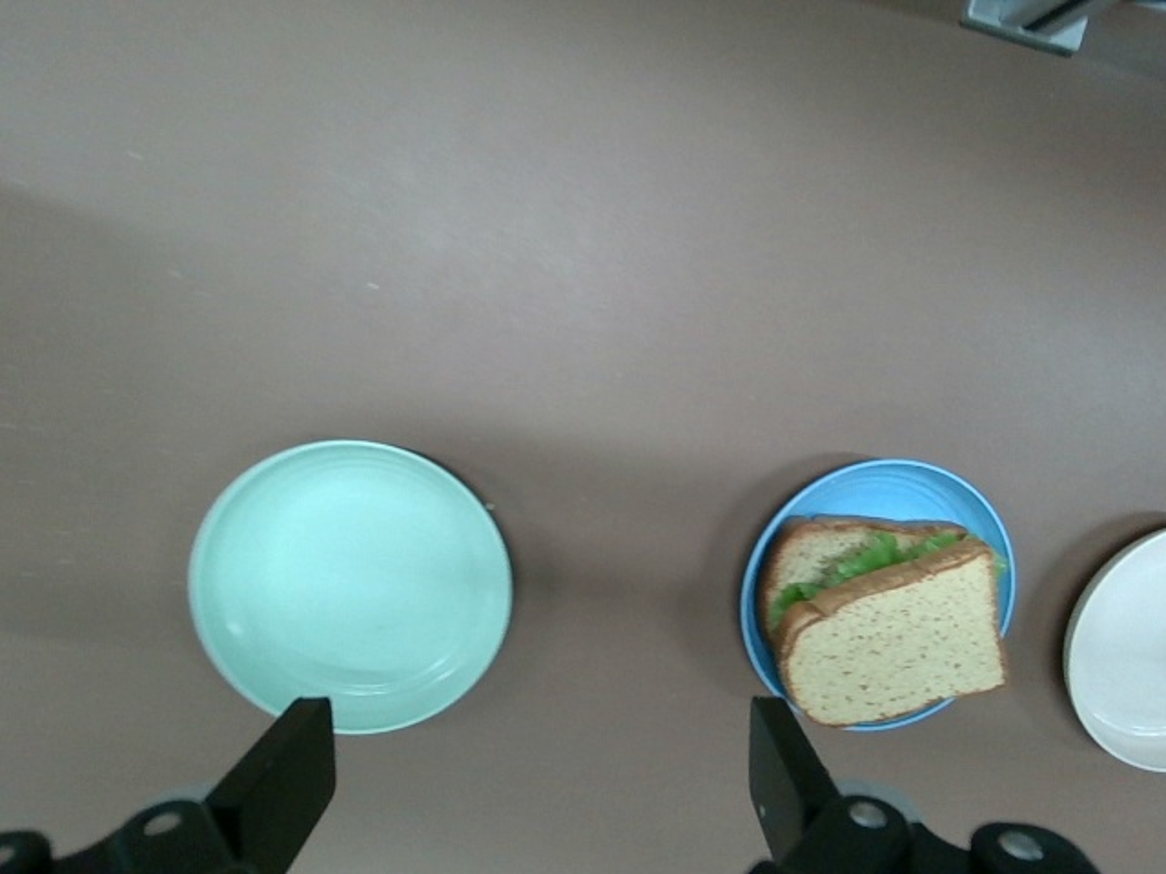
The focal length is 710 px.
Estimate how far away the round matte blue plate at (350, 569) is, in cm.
44.8
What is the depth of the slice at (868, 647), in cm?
44.7
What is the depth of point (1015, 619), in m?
0.527
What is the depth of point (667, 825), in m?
0.529
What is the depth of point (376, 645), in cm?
48.1
